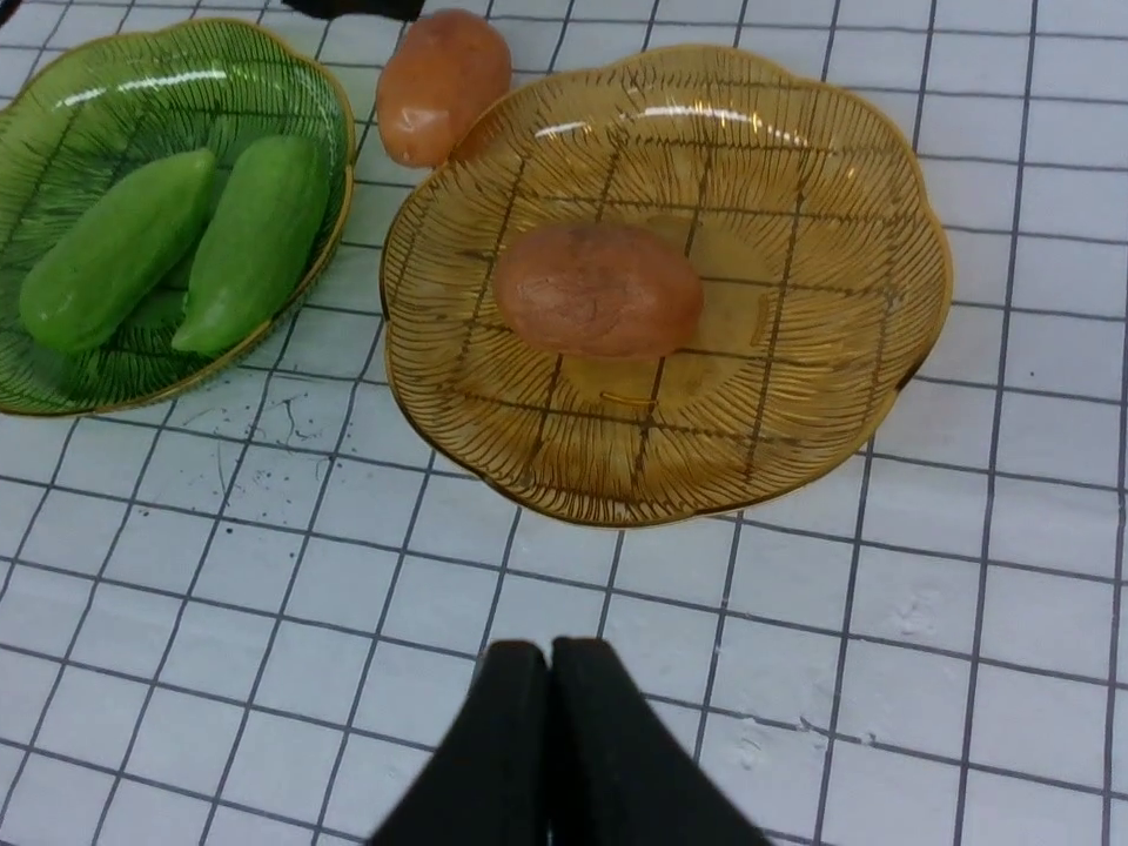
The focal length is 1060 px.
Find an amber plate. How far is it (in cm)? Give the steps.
Position in the image: (866, 295)
Edges: (384, 360), (937, 217)
Size in the image = √((937 - 384)² + (360 - 217)²) = 571 px
True size ≈ 24.8 cm
Depth = focal length · true size / size in the image = 1060 · 24.8 / 571 = 46.0 cm
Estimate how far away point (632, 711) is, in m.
0.097
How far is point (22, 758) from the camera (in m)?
0.480
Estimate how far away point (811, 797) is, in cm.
40.4
